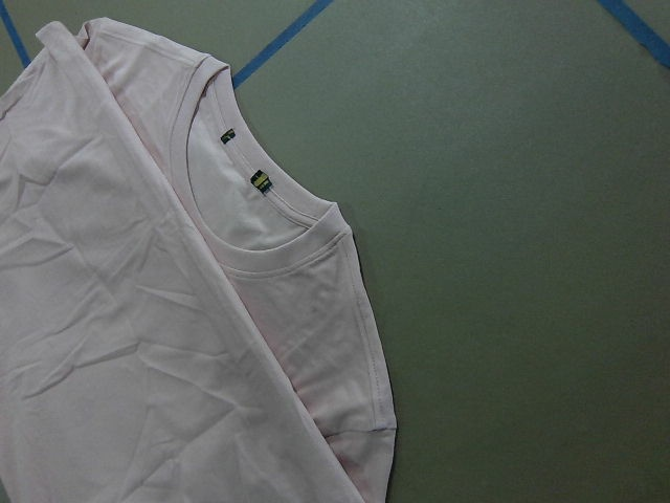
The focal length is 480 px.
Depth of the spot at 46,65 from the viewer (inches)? Depth: 18.4in.
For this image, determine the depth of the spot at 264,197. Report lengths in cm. That's 36.2cm.
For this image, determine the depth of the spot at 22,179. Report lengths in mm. Maybe 458mm.
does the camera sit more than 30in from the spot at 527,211 no
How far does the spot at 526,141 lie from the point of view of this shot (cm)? It's about 30.1cm away.
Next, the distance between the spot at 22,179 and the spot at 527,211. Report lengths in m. My estimate is 0.447m.
